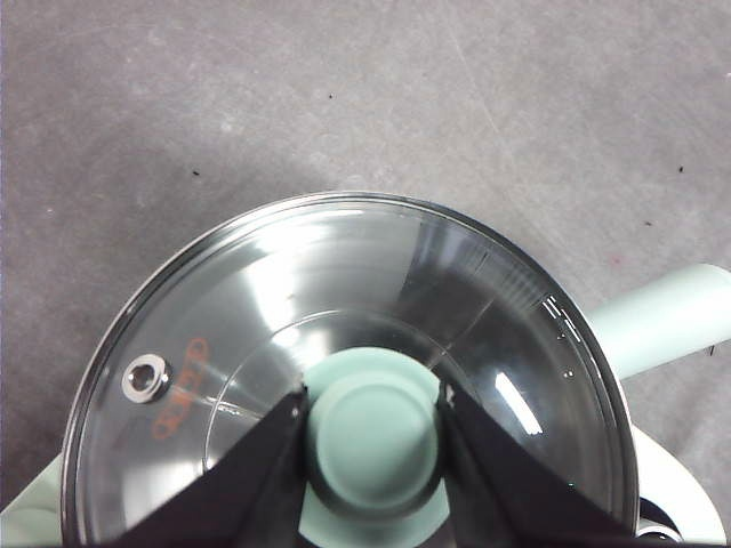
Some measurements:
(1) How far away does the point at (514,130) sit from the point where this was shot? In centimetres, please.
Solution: 35.7 centimetres.
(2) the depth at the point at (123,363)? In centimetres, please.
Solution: 14.4 centimetres.
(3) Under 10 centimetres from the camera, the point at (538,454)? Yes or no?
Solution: No.
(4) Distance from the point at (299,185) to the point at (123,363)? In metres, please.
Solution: 0.203 metres.
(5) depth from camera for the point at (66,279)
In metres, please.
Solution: 0.296 metres.
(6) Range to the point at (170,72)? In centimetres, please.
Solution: 34.7 centimetres.
